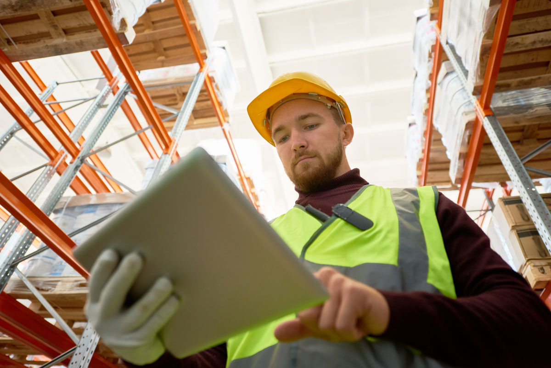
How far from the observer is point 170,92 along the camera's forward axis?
6.43 metres

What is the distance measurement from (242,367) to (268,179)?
12.0 meters

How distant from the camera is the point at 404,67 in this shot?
1005 centimetres

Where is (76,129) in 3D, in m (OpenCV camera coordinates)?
(-3.30, -0.90, 5.79)

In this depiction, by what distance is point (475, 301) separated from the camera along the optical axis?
98 centimetres

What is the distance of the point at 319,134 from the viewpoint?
2123 mm

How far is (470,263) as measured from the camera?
125cm

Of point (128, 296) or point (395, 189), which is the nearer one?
point (128, 296)

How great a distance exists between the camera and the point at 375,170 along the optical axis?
42.3ft

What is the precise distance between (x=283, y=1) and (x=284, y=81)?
773 cm

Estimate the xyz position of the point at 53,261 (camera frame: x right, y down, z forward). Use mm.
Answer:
(-2641, 923, 4145)

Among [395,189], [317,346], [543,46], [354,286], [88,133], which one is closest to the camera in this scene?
[354,286]

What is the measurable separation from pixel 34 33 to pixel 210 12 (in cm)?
240

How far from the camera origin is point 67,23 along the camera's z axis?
12.7ft

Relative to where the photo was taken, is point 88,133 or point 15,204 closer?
point 15,204

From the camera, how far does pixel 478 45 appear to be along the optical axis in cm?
348

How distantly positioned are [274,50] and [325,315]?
10.1m

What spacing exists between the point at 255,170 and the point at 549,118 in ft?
18.5

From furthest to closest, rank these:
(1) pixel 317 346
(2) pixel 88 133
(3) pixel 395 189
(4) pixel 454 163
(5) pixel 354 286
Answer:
(2) pixel 88 133, (4) pixel 454 163, (3) pixel 395 189, (1) pixel 317 346, (5) pixel 354 286

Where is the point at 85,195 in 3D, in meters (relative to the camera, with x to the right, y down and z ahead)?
(-2.51, 0.16, 4.60)

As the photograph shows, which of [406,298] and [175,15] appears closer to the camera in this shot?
[406,298]

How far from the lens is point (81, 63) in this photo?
10.1 metres

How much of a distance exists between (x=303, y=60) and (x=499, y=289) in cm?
984
